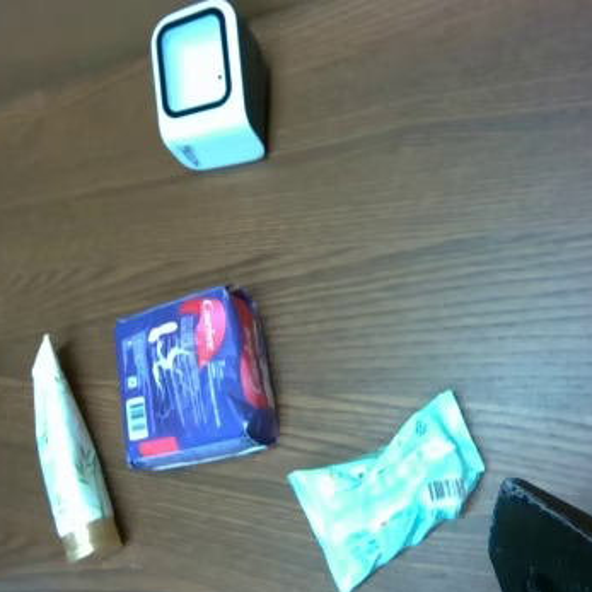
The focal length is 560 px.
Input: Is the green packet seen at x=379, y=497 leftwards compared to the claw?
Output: No
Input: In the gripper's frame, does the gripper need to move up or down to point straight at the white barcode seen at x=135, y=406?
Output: To aim directly at the white barcode seen at x=135, y=406, the end effector must shift, in its own frame, down.
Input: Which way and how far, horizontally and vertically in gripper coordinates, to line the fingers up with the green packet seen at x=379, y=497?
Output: The alignment correction needed for the green packet seen at x=379, y=497 in the gripper's own frame is 107 mm to the right and 204 mm down.
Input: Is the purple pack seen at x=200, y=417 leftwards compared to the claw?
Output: Yes
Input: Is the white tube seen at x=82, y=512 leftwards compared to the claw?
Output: Yes
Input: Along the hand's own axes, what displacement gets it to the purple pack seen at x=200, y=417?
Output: Using the gripper's own axes, the move from the fingertips to the purple pack seen at x=200, y=417 is 17 mm to the left, 182 mm down and 276 mm forward.
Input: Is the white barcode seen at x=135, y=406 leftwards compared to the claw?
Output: Yes
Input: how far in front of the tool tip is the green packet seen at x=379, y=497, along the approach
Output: In the gripper's forward direction, the gap from the tips to the green packet seen at x=379, y=497 measures 215 mm.
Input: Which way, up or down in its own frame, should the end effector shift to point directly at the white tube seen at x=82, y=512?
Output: To aim directly at the white tube seen at x=82, y=512, the end effector must shift, in its own frame, down.
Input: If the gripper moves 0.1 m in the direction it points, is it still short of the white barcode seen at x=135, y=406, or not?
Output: Yes
